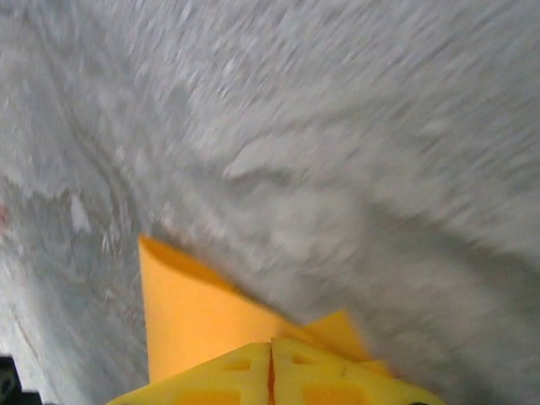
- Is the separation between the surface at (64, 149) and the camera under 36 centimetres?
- Yes.
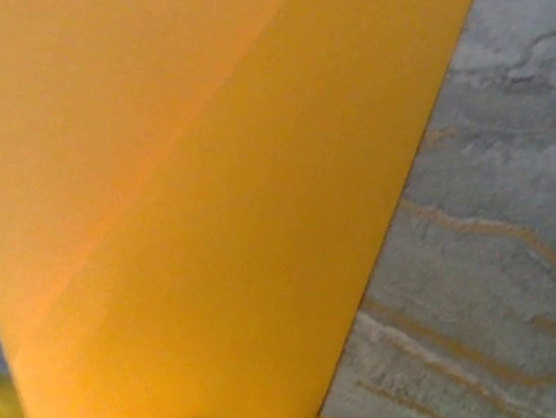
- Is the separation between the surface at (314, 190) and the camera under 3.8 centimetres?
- No.
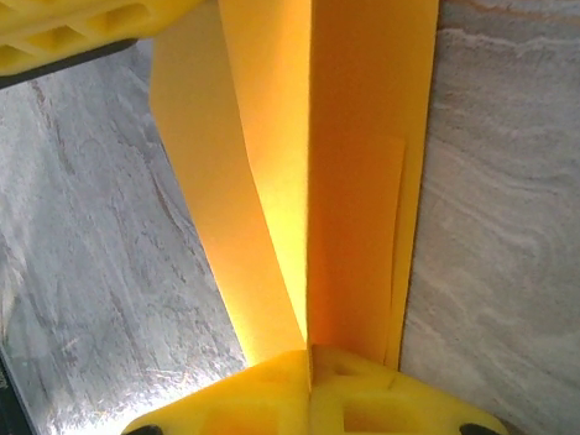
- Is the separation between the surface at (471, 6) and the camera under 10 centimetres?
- Yes.
